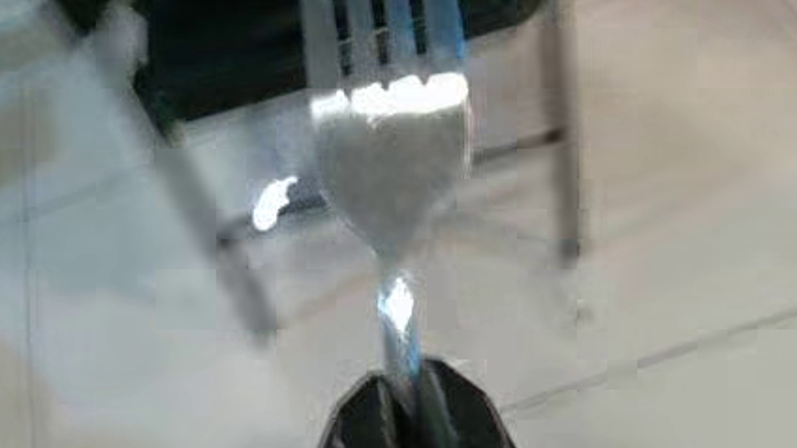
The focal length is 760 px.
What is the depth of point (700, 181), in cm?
89.2
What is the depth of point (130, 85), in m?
0.798
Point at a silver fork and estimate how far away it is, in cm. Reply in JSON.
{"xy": [393, 121], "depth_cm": 11.7}
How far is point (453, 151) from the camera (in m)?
0.115
